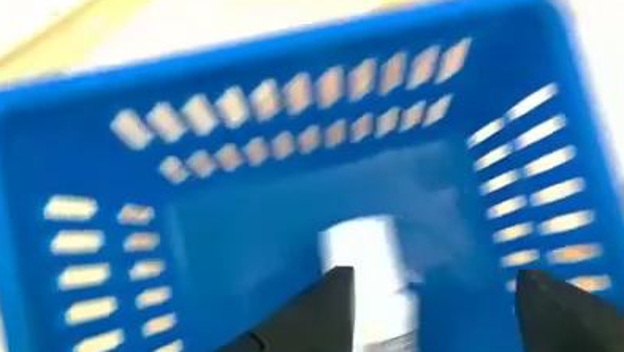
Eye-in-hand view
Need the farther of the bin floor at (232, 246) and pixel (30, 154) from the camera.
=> My answer is the bin floor at (232, 246).
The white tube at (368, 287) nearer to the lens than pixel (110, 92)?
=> No
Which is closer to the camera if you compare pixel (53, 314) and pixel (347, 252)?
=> pixel (53, 314)
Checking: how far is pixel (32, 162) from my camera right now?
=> Roughly 10.6 cm from the viewpoint.
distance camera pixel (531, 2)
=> Its depth is about 9.7 cm.
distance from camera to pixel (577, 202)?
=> Around 9.9 cm.
